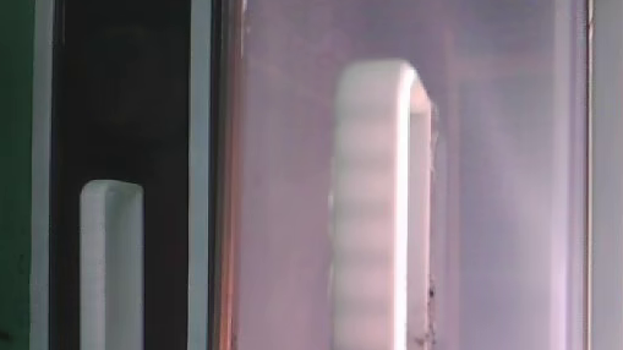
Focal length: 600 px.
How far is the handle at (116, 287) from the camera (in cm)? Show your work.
Real span ≈ 3.0 cm
Edges: (81, 287), (142, 287)
Span in pixels = 142 − 81 = 61 px
Depth = focal length × real span ÷ span in pixels = 600 × 3.0 ÷ 61 = 29.5 cm
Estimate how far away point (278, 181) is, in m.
0.298
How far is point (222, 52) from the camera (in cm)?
30.9
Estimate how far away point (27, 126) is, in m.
0.317
